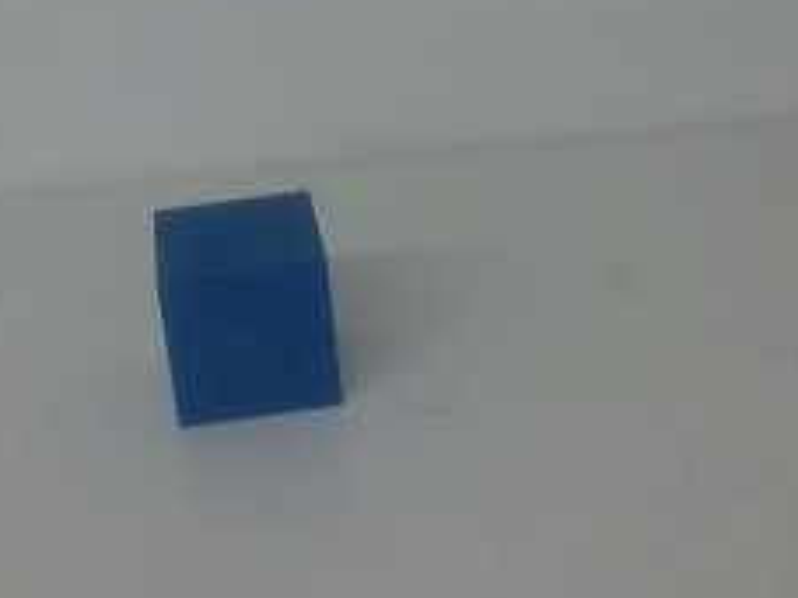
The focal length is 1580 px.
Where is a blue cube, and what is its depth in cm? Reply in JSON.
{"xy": [246, 295], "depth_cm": 46.8}
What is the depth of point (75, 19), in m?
0.640
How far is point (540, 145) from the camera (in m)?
0.665
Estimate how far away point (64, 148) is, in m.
0.665
